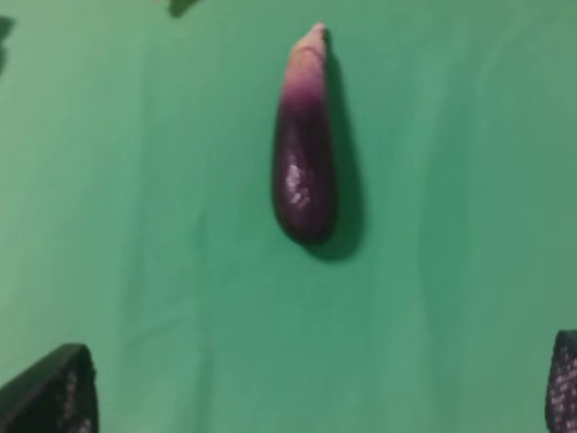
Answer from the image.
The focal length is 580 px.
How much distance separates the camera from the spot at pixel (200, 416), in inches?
roughly 14 inches

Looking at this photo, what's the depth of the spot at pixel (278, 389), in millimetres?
roughly 350 millimetres

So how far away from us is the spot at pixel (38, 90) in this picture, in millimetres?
roughly 440 millimetres

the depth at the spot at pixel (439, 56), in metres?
roughly 0.42 metres

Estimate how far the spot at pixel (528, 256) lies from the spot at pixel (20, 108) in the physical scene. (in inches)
roughly 14 inches

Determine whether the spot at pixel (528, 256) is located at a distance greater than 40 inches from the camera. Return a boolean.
false

